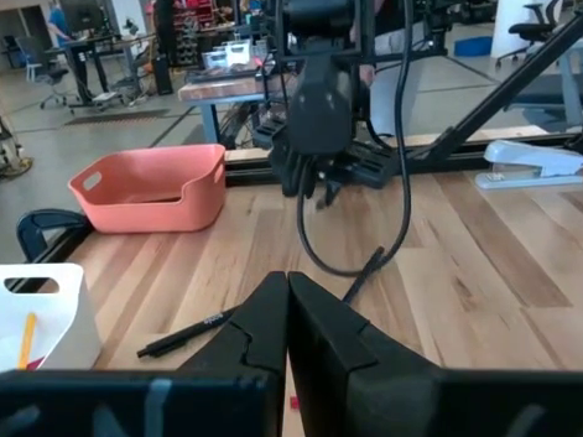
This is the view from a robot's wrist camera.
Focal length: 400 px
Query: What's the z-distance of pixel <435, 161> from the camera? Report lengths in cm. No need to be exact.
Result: 63
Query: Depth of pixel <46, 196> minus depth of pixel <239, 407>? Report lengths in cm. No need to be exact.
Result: 286
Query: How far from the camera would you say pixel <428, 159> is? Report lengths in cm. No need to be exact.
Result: 62
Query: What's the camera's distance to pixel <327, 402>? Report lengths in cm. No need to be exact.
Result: 7
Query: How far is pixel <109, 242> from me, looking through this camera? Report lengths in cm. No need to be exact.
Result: 53
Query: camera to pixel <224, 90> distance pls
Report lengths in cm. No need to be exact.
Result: 159
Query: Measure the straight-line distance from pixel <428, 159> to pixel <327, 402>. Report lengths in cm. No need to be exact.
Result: 60
